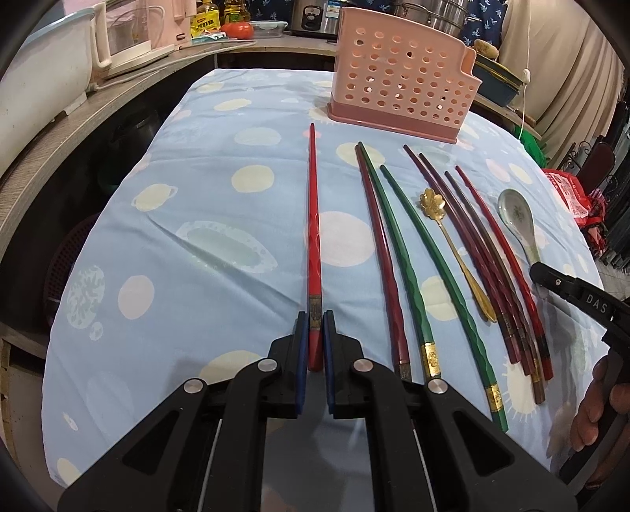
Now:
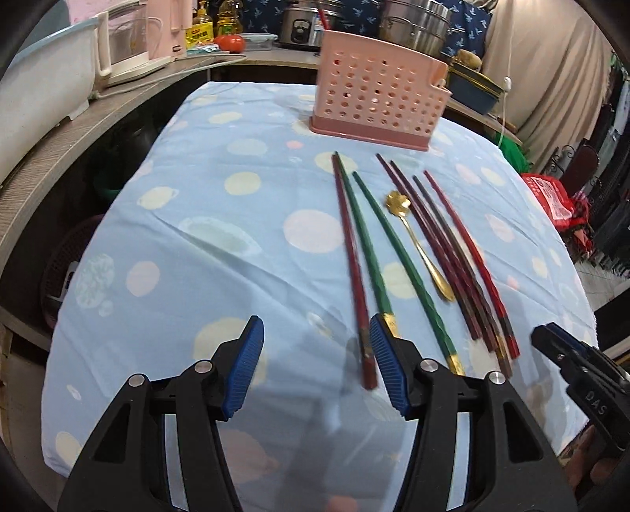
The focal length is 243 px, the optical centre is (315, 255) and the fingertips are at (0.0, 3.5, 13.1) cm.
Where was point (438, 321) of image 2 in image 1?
[480, 346]
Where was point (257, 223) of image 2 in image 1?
[270, 228]
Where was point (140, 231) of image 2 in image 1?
[134, 238]
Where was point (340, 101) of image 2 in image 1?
[363, 85]
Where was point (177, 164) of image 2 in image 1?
[177, 157]
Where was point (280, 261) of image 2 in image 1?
[300, 278]
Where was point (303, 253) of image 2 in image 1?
[328, 267]
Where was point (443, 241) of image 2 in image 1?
[482, 249]
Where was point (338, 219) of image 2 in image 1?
[367, 223]
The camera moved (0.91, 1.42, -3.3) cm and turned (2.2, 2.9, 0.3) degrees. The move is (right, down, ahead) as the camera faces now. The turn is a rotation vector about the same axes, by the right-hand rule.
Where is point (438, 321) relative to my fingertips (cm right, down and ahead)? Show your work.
In image 1: (480, 346)
Lens distortion: too large to triangulate
Depth by eye ≈ 15.6 cm
Right of the camera ≈ 9.0 cm
Down from the camera ≈ 4.8 cm
From the fingertips = (right, down, depth) - fingertips = (9.0, 4.8, 15.6) - (0.0, 3.5, 13.1) = (9.0, 1.3, 2.5) cm
Is that point where the fingertips would close? no
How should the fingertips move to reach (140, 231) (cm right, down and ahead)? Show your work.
In image 1: (134, 238)
Lens distortion: large, but it mostly cancels out here
Without the rotation = (134, 238) rotated by (-2.2, -2.9, -0.3) degrees = (114, 248)
Disparity in x = 114 - 140 = -26 px
Pixels from centre = 114 - 315 = -201 px
Depth = (focal length × move right - pixels from centre × move ahead) / disparity = (243 × 0.91 - (-201) × (-3.3)) / (-26) = (221.13 - 663.3) / (-26) = -442.17 / (-26) = 17.0 cm
Right of the camera ≈ -15.2 cm
Down from the camera ≈ -2.1 cm
From the fingertips = (right, down, depth) - fingertips = (-15.2, -2.1, 17.0) - (0.0, 3.5, 13.1) = (-15.2, -5.6, 3.9) cm
Is that point where the fingertips would close? no
